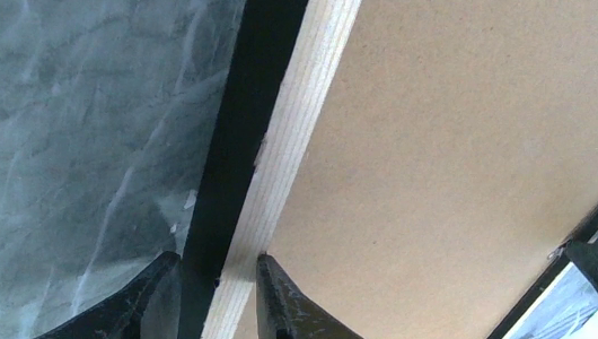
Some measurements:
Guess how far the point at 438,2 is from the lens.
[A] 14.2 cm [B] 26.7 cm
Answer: A
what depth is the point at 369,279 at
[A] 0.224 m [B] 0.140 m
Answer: A
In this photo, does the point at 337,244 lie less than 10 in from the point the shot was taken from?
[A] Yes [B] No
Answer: A
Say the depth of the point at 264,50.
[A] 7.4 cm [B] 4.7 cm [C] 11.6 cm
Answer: C
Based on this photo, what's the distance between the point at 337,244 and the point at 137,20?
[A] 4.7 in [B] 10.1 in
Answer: A
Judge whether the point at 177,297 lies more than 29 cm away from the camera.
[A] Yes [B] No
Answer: B
